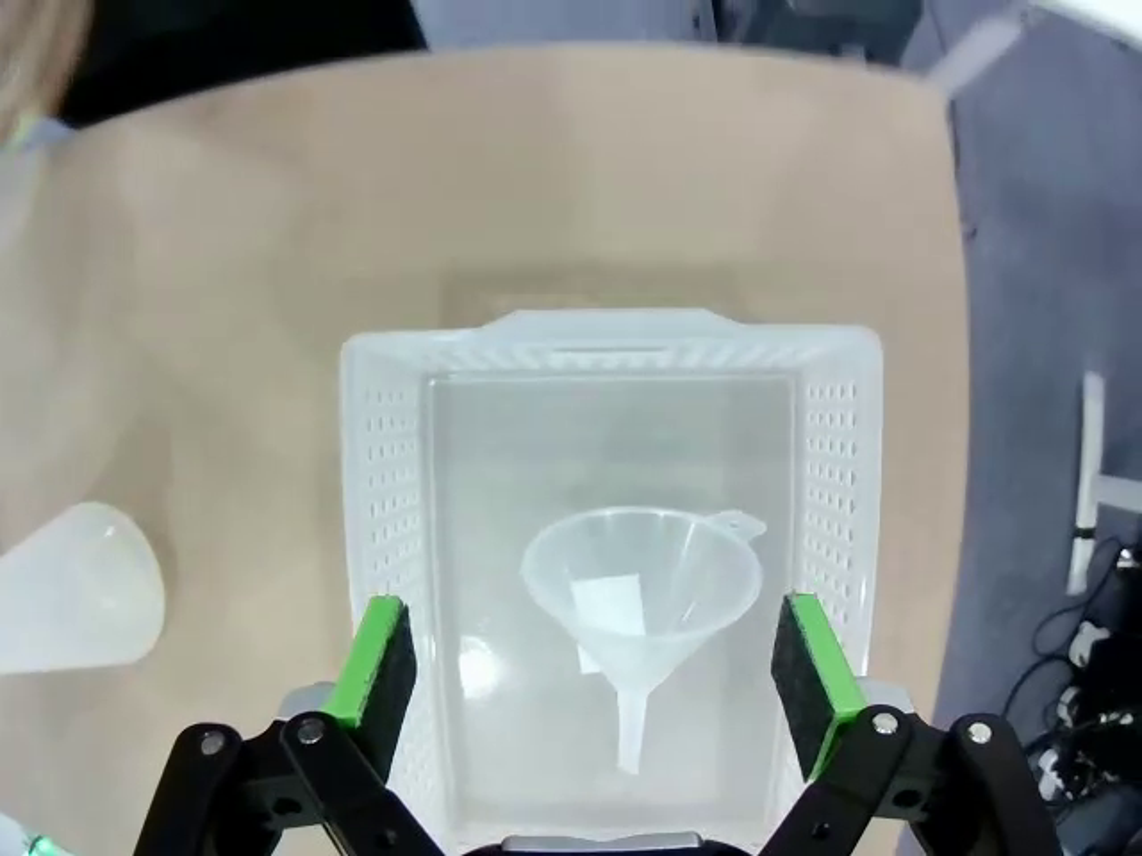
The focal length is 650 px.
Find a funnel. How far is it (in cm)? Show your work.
Location: (639, 584)
Edge pixels: (534, 538), (696, 649)
Span in the image = √((696 - 534)² + (649 - 538)²) = 196 px
Physical span ≈ 9.9 cm
Depth = focal length × physical span / span in the image = 650 × 9.9 / 196 = 32.8 cm
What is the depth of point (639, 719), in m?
0.323
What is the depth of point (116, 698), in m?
0.344
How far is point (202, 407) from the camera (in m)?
0.332
